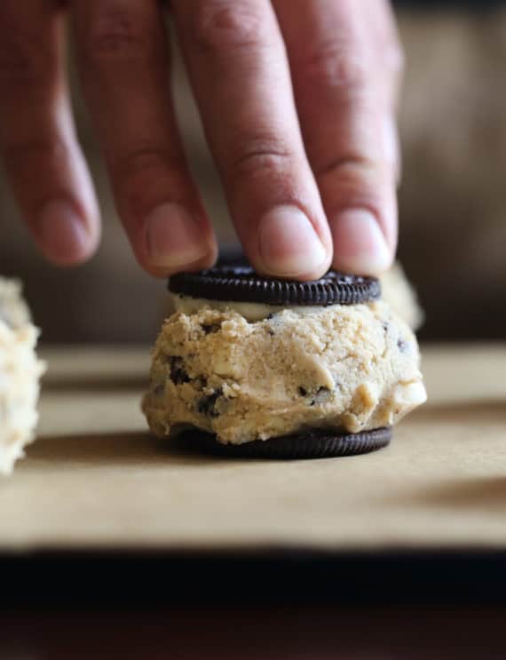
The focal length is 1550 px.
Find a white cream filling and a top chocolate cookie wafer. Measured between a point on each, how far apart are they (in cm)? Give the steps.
White cream filling: pixel (240, 307), depth ~ 32.6 cm
Top chocolate cookie wafer: pixel (273, 288), depth ~ 32.3 cm
Offset across the image ~ 0.8 cm
Depth offset = 32.6 - 32.3 = 0.3 cm
Distance = sqrt(offset across the image**2 + depth offset**2) = sqrt(0.8**2 + 0.3**2) = 0.9 cm
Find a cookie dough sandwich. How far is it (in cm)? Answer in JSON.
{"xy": [281, 366], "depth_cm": 31.9}
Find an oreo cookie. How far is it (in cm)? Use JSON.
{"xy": [293, 445], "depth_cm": 31.9}
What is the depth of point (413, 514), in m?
0.277
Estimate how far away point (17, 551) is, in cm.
25.8
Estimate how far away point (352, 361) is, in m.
0.324
